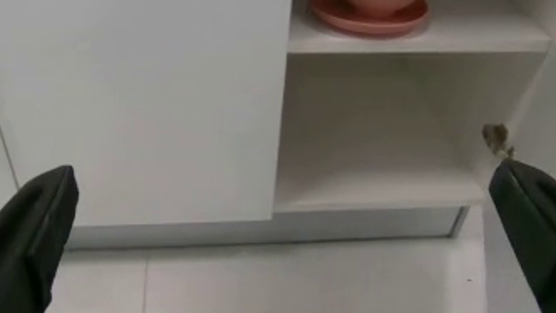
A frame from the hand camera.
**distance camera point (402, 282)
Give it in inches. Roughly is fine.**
It's 37in away.

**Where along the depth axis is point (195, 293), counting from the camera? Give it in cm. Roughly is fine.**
It's roughly 89cm from the lens.

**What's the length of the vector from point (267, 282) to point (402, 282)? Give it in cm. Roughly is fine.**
Around 23cm, point to point.

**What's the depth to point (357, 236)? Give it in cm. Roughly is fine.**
Its depth is about 102cm.

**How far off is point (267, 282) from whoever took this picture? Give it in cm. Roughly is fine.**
That's 92cm.

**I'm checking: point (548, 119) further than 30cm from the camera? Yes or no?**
Yes

